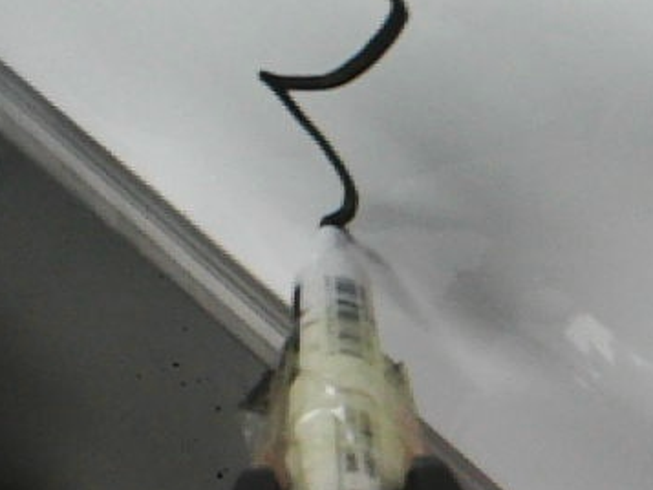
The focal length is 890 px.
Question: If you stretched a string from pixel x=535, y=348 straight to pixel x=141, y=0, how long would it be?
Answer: 107 millimetres

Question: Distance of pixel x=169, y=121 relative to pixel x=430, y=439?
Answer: 92 millimetres

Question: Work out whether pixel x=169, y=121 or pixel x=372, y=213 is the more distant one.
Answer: pixel x=169, y=121

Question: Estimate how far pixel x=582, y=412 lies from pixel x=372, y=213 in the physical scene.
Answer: 55 millimetres

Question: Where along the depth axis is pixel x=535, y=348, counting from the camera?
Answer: 165 millimetres

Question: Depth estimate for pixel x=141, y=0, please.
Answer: 190 millimetres

